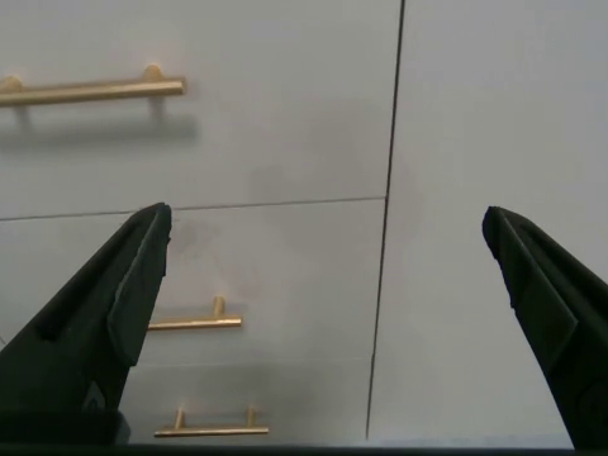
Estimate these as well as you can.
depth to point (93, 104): 280 mm
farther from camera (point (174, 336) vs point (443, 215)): Point (174, 336)
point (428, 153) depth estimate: 336 mm
